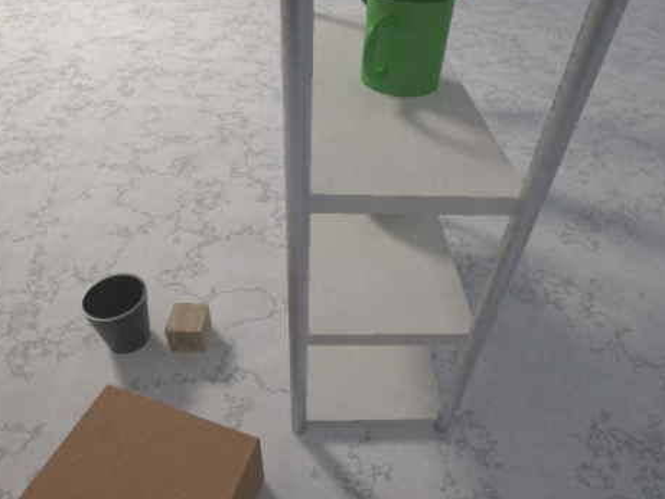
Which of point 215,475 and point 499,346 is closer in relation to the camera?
point 215,475

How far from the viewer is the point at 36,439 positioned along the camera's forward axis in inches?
19.30

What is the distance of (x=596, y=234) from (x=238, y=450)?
0.66 m

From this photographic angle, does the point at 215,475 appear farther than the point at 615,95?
No

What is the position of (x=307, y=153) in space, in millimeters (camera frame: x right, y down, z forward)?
(-14, -57, 267)

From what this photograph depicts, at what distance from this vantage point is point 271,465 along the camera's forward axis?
0.48 metres

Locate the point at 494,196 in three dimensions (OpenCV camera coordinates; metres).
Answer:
(0.107, -0.035, 0.301)

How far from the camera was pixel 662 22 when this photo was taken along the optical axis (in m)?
1.72

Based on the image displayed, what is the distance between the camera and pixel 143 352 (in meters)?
0.57

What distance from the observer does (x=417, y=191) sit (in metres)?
0.30

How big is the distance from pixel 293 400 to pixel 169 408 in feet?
0.37

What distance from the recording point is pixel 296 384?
1.426ft

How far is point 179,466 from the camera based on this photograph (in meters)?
0.39

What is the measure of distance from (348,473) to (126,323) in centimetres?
28.6

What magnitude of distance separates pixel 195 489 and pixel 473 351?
25.4 cm

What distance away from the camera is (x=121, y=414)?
1.383 ft
